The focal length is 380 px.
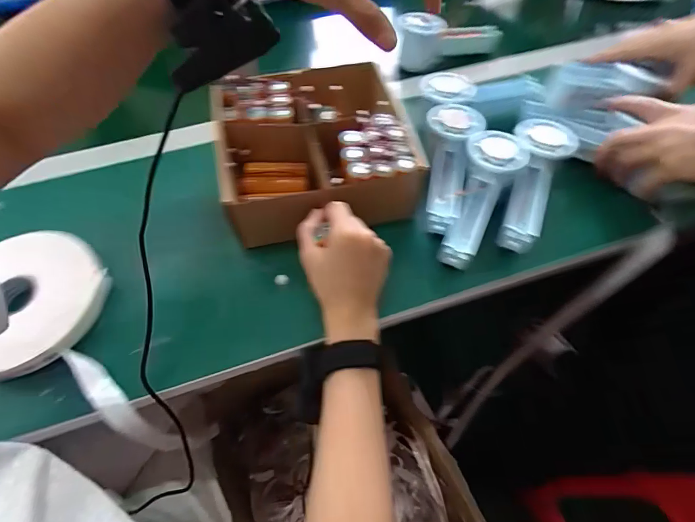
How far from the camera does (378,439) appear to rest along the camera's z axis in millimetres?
295

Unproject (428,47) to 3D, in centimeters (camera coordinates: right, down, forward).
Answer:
(12.1, -31.8, 56.1)

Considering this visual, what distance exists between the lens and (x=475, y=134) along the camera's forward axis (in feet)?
1.318

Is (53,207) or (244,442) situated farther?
(244,442)

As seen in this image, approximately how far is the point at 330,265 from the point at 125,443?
0.382 meters

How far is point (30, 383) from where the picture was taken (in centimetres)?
34.2

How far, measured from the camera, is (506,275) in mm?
386

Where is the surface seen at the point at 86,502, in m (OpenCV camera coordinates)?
(-0.154, 0.142, 0.222)

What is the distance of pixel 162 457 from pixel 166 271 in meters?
0.266

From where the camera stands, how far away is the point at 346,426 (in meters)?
0.294

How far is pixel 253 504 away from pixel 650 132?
84.9cm

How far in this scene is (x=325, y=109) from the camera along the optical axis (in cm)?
40.1

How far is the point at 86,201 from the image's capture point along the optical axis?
443 mm

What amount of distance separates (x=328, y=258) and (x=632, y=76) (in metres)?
0.434

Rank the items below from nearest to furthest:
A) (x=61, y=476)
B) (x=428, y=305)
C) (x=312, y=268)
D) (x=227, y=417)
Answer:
(x=61, y=476), (x=312, y=268), (x=428, y=305), (x=227, y=417)

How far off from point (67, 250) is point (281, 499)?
0.605m

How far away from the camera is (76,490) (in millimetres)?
224

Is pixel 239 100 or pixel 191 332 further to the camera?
pixel 239 100

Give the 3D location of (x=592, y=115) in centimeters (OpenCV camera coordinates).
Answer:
(28.8, -17.1, 44.1)

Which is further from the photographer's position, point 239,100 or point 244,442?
point 244,442

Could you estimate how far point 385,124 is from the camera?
1.261 feet

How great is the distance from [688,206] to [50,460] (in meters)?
0.628

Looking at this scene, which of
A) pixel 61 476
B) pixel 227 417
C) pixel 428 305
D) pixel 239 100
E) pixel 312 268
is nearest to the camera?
pixel 61 476
